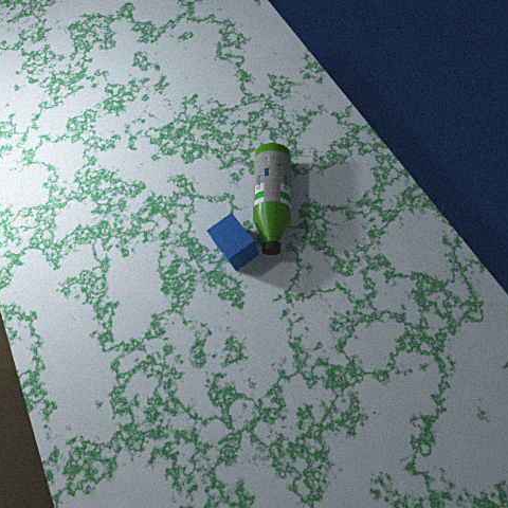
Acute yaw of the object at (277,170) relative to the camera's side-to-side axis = 88 deg
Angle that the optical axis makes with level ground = 67 deg
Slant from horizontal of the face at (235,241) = 0 deg
